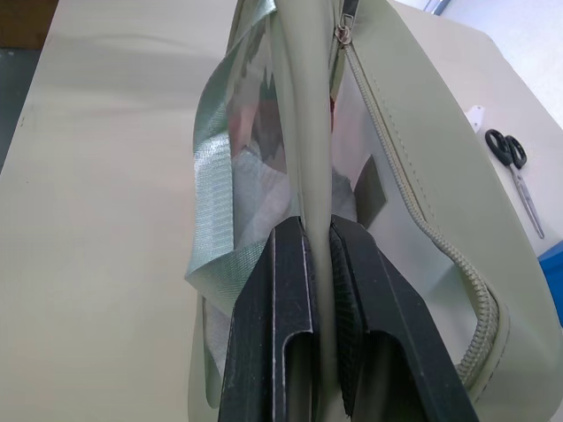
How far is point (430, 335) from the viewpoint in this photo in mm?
58

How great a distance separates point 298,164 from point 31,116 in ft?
0.850

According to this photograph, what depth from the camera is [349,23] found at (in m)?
0.123

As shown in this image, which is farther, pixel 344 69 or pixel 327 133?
pixel 344 69

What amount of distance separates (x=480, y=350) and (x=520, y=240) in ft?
0.126

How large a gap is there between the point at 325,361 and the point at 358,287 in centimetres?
1.7

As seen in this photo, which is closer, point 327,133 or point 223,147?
point 327,133

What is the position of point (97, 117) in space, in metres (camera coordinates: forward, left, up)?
(0.272, 0.145, 0.074)

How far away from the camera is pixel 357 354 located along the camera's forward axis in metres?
0.061

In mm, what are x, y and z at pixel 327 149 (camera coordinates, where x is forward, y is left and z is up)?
(86, -11, 15)

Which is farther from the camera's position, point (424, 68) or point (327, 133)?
point (424, 68)

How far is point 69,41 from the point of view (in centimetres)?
31.0

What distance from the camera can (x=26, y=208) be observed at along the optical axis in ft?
0.703

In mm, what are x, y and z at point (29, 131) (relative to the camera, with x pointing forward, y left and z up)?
(247, 181, 57)

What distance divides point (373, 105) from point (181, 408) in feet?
0.554

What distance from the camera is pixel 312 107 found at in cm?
8.8

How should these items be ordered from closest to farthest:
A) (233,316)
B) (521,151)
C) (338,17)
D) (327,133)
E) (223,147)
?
(233,316), (327,133), (338,17), (223,147), (521,151)

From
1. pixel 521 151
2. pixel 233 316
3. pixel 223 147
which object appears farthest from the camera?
pixel 521 151

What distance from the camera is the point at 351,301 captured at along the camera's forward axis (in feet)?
0.208

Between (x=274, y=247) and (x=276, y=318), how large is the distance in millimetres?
17

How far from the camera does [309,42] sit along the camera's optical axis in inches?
3.76

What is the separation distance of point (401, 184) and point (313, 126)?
32 mm

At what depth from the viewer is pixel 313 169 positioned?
84mm
